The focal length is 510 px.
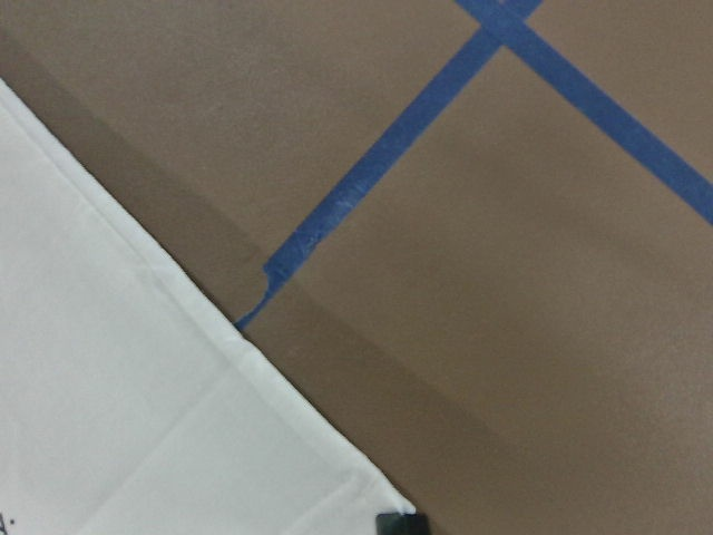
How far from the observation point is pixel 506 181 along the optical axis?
0.581 feet

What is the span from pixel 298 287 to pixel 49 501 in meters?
0.119

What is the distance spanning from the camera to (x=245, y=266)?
0.603ft

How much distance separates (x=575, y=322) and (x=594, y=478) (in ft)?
0.171

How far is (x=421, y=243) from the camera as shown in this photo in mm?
179

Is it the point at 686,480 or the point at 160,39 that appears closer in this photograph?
the point at 686,480

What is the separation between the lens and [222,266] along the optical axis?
0.606ft

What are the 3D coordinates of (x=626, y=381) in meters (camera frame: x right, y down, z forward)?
(0.090, 0.039, 0.171)

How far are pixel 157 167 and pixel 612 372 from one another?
174 mm

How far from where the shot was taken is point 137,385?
18.4 cm

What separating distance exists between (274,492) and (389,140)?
128 millimetres

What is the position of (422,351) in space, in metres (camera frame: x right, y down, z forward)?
(0.022, 0.030, 0.177)

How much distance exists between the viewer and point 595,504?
0.560 ft

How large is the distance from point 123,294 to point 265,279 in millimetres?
52

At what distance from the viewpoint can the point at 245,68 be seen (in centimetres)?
18.7

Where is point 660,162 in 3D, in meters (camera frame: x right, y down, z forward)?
(0.102, -0.035, 0.173)

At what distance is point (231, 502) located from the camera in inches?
7.05

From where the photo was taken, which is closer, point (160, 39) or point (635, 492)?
point (635, 492)

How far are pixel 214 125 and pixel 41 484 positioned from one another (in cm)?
14.4

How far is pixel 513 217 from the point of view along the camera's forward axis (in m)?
0.176
